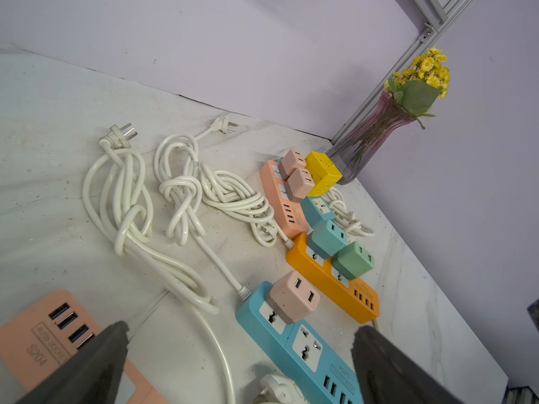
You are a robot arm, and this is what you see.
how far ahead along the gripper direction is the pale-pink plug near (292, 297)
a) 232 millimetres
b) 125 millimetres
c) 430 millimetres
b) 125 millimetres

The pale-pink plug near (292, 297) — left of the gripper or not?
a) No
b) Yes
a) No

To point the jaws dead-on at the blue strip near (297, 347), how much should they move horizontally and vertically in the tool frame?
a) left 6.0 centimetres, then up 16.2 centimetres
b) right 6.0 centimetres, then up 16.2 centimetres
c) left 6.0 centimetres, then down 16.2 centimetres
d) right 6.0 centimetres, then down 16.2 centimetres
d) right 6.0 centimetres, then down 16.2 centimetres

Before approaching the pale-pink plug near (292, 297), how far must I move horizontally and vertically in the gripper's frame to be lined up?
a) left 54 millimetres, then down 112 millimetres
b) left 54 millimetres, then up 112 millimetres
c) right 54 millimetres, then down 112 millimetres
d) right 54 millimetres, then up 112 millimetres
c) right 54 millimetres, then down 112 millimetres

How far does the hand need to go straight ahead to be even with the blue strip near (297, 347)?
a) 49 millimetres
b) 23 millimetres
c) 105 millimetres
c) 105 millimetres

